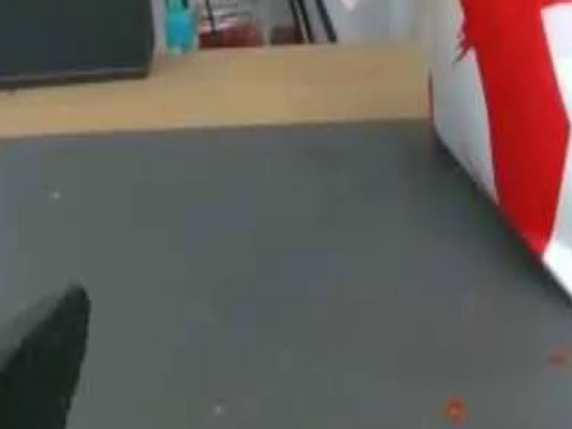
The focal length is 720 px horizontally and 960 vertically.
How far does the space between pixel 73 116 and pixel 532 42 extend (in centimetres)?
47.1

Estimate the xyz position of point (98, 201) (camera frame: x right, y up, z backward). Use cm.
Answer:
(-13.8, 0.6, -54.9)

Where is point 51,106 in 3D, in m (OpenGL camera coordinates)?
(-0.231, 0.079, -0.742)

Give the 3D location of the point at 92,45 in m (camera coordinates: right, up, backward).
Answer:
(-0.205, 0.134, -0.803)

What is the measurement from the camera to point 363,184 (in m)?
0.55

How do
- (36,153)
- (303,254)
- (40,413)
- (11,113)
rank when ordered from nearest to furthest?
1. (40,413)
2. (303,254)
3. (36,153)
4. (11,113)

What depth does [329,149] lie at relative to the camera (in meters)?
0.62

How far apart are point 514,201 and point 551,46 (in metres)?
0.08

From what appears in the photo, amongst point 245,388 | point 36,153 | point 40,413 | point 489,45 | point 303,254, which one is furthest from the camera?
point 36,153

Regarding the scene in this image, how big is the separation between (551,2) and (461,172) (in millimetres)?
206

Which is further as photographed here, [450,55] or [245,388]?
[450,55]

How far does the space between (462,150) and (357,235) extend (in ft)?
0.27

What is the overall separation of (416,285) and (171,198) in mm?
204

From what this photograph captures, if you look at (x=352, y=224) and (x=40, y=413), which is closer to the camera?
(x=40, y=413)

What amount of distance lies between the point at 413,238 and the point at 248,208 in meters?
0.12

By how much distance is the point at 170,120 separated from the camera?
0.69m

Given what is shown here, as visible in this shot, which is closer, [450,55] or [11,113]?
[450,55]

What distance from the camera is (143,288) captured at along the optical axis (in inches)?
17.34

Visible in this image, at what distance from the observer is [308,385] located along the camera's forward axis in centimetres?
35.7

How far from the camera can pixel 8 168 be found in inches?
23.87

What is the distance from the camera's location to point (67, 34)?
31.41 inches

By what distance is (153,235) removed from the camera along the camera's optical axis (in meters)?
0.50

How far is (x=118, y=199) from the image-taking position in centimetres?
54.8
